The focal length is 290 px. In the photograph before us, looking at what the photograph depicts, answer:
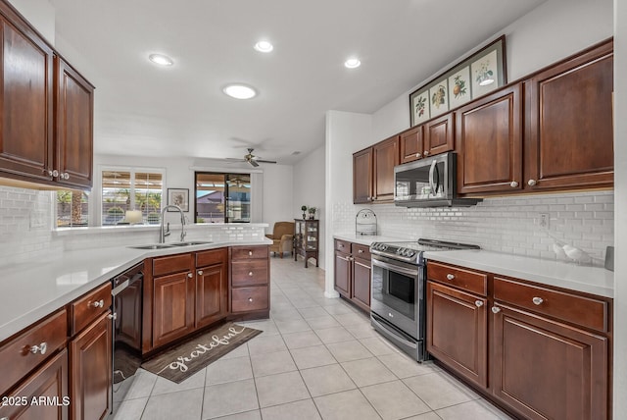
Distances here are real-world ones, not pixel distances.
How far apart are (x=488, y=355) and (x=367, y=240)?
5.64 feet

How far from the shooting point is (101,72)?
10.0ft

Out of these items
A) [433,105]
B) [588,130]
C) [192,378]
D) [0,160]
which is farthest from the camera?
[433,105]

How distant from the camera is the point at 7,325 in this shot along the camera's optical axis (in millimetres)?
831

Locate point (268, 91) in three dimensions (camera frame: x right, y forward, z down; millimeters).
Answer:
(-555, 3557, -1470)

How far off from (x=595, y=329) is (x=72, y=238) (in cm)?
349

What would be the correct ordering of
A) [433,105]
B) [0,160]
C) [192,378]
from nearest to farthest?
[0,160], [192,378], [433,105]

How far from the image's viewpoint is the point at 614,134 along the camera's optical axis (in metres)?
1.20

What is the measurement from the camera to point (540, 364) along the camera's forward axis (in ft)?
4.91

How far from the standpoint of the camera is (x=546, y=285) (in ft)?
4.84

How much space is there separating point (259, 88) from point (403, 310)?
2.93m

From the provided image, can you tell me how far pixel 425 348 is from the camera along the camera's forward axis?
2336mm

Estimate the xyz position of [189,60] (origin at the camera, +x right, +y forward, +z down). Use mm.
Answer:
(-1223, 2818, -1474)

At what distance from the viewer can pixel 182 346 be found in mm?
2600

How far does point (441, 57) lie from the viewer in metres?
2.76

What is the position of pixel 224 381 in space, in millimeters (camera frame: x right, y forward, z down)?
(-649, 2092, 1252)

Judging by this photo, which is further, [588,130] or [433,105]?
[433,105]

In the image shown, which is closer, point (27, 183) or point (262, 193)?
point (27, 183)

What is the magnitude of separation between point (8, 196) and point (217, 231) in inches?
74.3

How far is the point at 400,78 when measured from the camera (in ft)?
10.5

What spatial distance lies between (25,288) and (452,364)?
2519 millimetres

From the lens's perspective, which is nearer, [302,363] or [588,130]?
[588,130]

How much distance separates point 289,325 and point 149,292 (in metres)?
1.48
